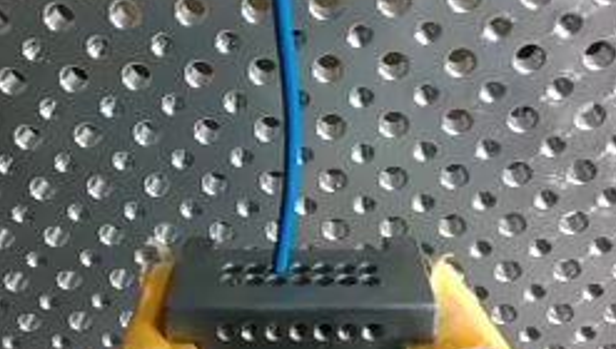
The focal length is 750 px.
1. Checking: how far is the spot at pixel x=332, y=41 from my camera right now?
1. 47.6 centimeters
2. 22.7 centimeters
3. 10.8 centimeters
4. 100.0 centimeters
2. 22.7 centimeters
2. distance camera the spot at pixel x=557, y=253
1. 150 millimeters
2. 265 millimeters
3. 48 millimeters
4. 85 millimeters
2. 265 millimeters
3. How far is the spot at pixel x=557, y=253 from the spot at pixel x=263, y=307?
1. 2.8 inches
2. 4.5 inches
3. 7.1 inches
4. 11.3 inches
3. 7.1 inches
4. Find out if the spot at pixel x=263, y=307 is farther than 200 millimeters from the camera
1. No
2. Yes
1. No
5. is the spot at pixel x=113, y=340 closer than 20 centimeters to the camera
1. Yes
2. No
2. No
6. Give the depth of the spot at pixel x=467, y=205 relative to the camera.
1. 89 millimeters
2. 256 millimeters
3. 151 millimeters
2. 256 millimeters
